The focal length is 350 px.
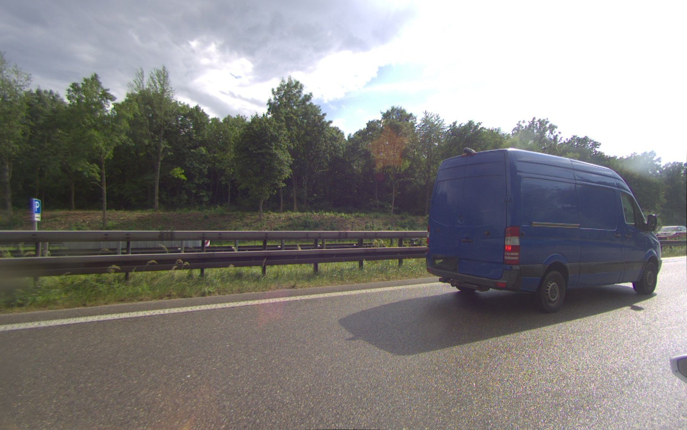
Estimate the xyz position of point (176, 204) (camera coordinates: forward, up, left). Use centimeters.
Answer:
(4870, 168, 2349)

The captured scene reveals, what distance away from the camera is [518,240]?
5426 mm

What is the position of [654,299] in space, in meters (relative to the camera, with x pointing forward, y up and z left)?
(6.80, -1.52, -5.96)

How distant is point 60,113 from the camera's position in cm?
3283

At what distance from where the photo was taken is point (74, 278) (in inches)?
252

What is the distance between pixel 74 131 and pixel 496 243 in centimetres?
4416

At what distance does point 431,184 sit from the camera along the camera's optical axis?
591 cm

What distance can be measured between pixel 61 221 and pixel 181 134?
65.1ft

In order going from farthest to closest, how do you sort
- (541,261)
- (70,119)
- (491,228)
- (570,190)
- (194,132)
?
(194,132)
(70,119)
(570,190)
(541,261)
(491,228)

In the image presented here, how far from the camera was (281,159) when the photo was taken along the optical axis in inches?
1543

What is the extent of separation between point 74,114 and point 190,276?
36.4 m

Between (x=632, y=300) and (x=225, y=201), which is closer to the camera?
(x=632, y=300)

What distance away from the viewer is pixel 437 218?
18.7ft

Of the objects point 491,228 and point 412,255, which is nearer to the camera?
point 491,228

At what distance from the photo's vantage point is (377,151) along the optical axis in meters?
59.2

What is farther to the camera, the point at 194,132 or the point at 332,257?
the point at 194,132

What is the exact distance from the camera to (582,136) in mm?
66353

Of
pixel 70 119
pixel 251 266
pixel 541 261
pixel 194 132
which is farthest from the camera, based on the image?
pixel 194 132

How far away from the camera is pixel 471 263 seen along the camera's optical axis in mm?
5187

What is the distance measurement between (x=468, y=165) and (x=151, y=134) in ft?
180

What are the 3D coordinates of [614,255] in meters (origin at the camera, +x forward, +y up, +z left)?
(7.10, -0.73, -5.41)

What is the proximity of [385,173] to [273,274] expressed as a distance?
57.4m

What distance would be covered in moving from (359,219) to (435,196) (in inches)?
1511
